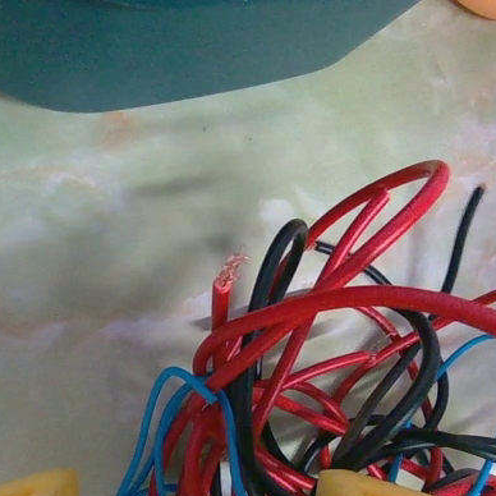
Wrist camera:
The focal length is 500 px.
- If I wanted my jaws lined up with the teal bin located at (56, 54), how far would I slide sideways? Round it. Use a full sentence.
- The left/right displacement of the teal bin located at (56, 54) relative to the tool tip is 1 in left.
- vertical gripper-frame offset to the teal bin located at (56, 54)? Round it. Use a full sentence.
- In the gripper's frame, the teal bin located at (56, 54) sits relative to its pointing line, up or down, at 3 in up.
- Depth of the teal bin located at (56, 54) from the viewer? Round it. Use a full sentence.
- The photo places the teal bin located at (56, 54) at a depth of 4 in.
